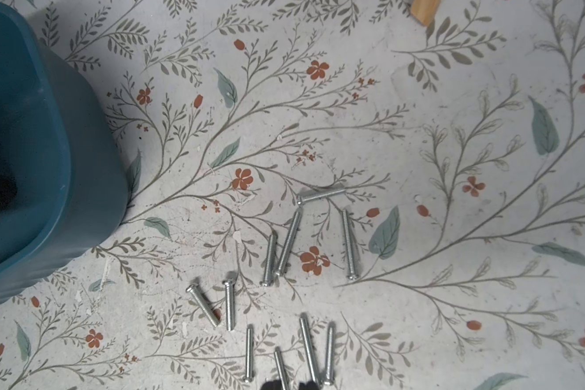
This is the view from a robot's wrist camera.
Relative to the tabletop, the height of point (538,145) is 0 millimetres.
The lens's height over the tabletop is 206 millimetres.
